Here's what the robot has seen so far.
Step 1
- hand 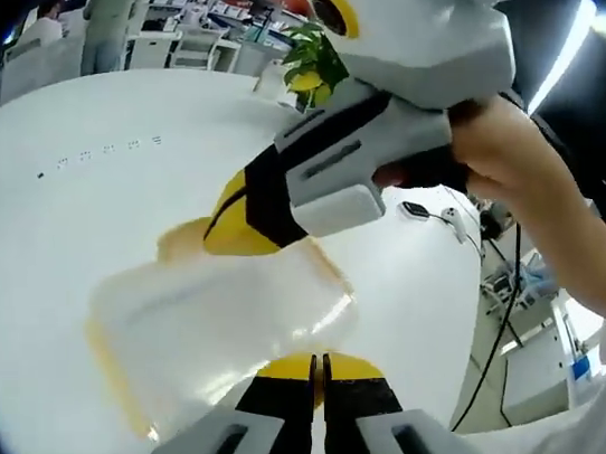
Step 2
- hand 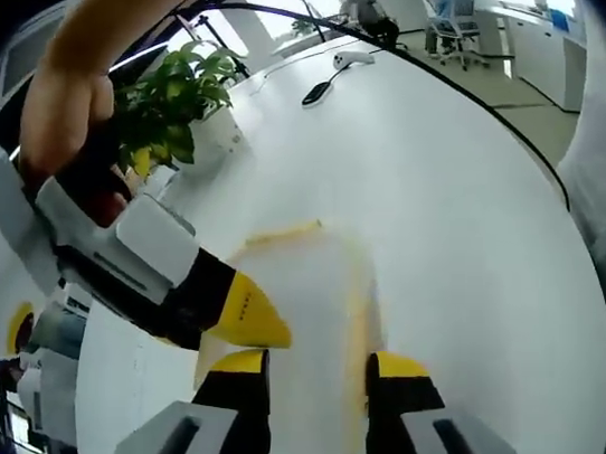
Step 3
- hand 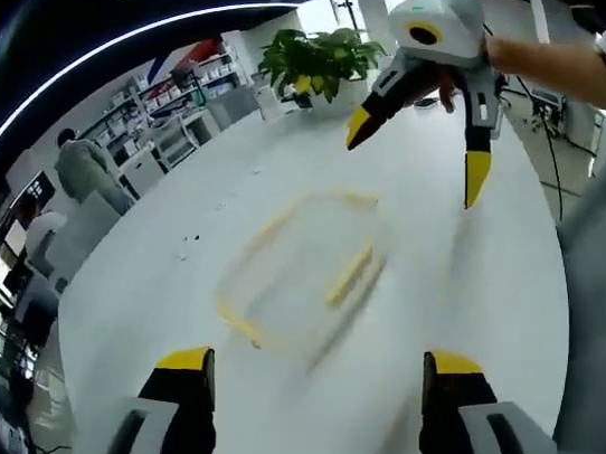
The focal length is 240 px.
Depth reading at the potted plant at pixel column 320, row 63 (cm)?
55.0 cm
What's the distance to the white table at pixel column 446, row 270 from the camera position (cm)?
23.1 cm
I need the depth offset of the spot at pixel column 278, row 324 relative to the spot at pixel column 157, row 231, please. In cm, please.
-27.4 cm
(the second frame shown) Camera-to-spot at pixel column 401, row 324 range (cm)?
16.3 cm
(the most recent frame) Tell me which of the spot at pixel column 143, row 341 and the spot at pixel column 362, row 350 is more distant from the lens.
the spot at pixel column 143, row 341
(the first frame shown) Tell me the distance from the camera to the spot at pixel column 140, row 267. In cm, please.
18.4 cm
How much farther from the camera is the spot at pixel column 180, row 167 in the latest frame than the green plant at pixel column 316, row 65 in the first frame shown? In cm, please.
48.4 cm
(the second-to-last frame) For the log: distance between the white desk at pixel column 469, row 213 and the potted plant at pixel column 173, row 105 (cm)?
49.7 cm
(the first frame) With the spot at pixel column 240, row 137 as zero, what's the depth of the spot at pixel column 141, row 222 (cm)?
-22.1 cm
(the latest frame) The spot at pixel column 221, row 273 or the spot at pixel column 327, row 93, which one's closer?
the spot at pixel column 221, row 273
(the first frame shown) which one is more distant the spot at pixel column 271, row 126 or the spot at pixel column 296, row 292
the spot at pixel column 271, row 126
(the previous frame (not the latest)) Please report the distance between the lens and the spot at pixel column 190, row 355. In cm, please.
24.0 cm
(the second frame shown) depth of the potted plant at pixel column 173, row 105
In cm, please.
36.3 cm
